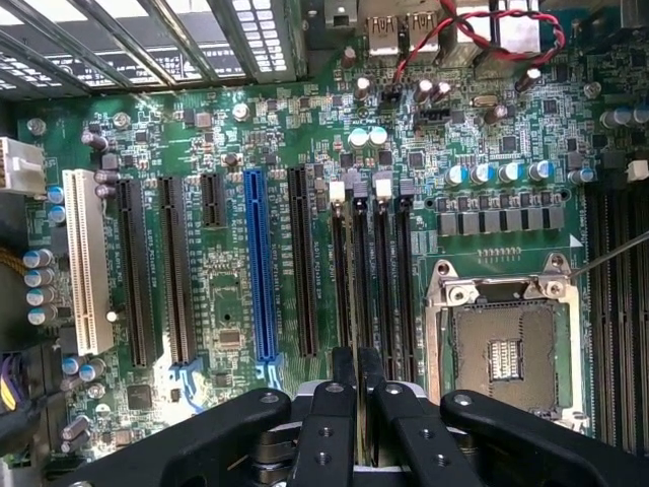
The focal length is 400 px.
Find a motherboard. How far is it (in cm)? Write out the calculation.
Pixel: (228, 233)
Opposite edges: (35, 258), (586, 232)
Span in the image = √((586 − 35)² + (258 − 232)²) = 552 px
True span ≈ 26.9 cm
Distance from the camera = focal length × true span / span in the image = 400 × 26.9 / 552 = 19.5 cm
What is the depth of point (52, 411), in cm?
18.8
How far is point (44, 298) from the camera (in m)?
0.191
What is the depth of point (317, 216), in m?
0.196
